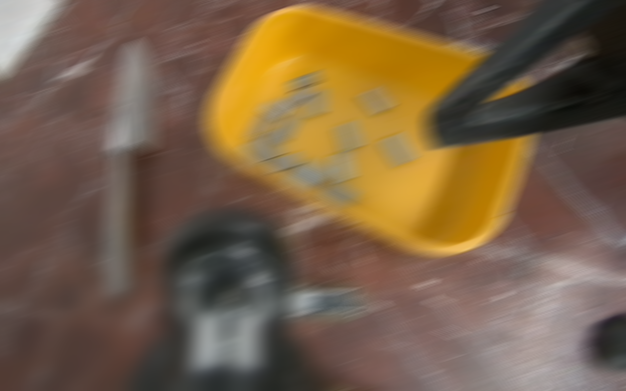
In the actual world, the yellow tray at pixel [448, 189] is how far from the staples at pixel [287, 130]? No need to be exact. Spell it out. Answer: fifteen centimetres
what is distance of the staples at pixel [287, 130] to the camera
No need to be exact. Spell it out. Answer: thirty-eight centimetres
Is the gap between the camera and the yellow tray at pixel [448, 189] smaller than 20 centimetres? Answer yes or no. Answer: no
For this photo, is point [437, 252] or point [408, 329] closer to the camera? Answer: point [437, 252]
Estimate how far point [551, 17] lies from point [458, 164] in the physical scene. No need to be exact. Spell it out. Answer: twenty-seven centimetres
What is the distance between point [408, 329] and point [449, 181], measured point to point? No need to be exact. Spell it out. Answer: twelve centimetres
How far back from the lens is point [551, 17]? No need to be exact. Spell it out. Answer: eleven centimetres
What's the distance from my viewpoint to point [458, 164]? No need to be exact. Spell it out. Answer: thirty-seven centimetres
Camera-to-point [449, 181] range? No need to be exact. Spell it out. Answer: thirty-seven centimetres
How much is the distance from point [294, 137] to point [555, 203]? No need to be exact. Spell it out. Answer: twenty-two centimetres
